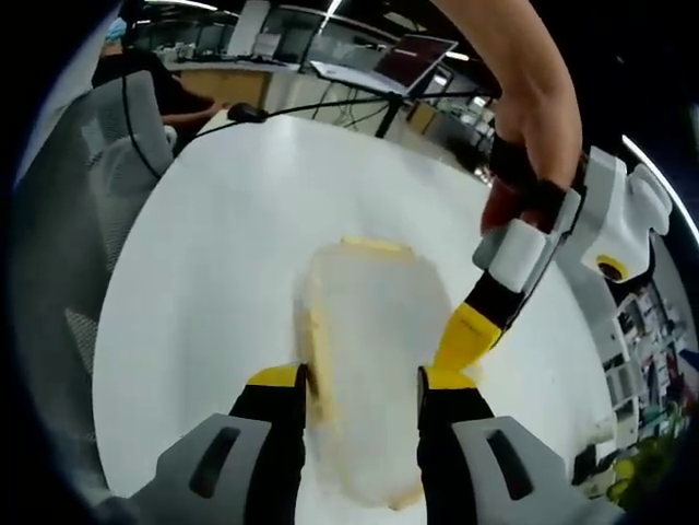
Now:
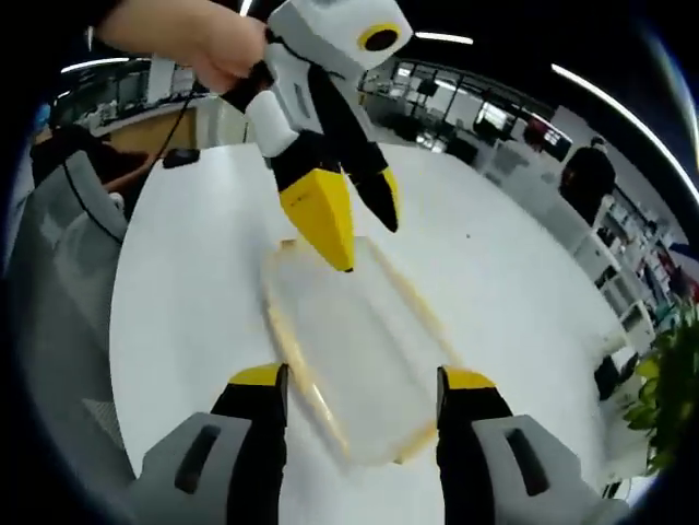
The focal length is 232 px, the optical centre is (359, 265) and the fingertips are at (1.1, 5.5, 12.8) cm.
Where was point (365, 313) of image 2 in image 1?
[407, 339]
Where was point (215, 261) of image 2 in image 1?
[258, 234]
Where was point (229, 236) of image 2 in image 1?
[281, 214]
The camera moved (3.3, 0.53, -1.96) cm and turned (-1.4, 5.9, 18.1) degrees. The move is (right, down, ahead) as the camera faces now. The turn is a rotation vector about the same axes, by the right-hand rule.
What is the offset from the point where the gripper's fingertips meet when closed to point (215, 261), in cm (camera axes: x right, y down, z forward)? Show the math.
Same point in image 1: (258, 234)
Lens distortion: too large to triangulate
Estimated depth ~ 23.5 cm
Right of the camera ~ -17.0 cm
Down from the camera ~ -0.4 cm
From the fingertips = (right, down, depth) - fingertips = (-17.0, -0.4, 23.5) - (1.1, 5.5, 12.8) = (-18.1, -5.9, 10.7) cm
Would the fingertips close on that exact spot? no
